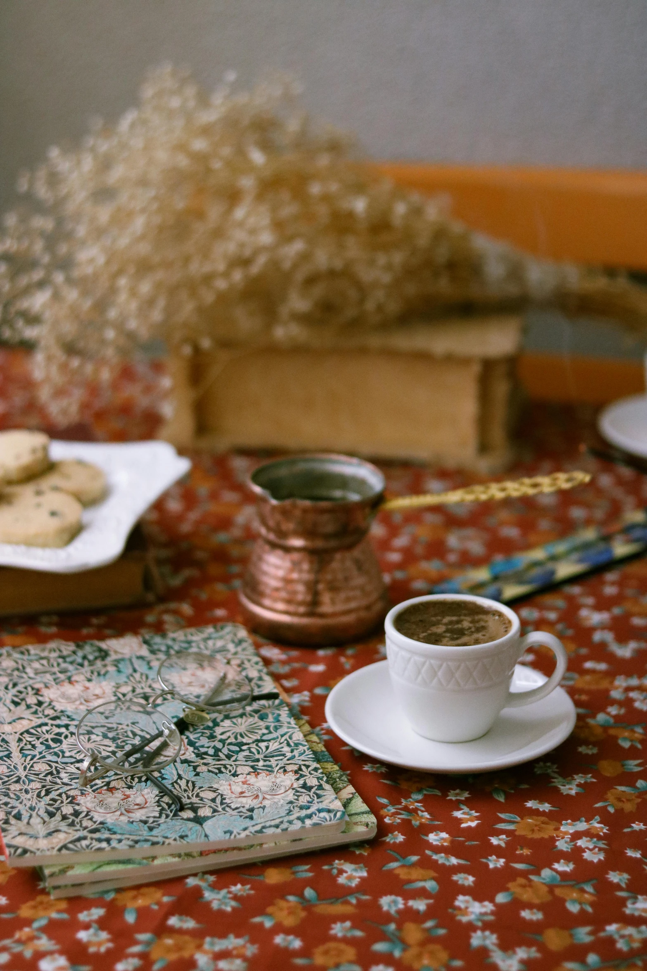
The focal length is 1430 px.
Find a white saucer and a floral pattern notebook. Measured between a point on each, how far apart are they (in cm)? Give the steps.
White saucer: at (411, 750), depth ≈ 66.2 cm
Floral pattern notebook: at (219, 857), depth ≈ 60.7 cm
Gap in the image plane ≈ 9.2 cm
Depth gap = 66.2 − 60.7 = 5.5 cm
Straight-line distance = √(gap in the image plane² + depth gap²) = √(9.2² + 5.5²) = 10.7 cm
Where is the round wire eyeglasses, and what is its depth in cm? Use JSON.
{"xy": [152, 726], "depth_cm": 67.9}
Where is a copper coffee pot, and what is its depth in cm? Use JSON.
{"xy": [335, 544], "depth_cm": 77.0}
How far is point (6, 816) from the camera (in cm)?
61.4
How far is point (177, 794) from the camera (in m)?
0.634
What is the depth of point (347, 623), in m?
0.776
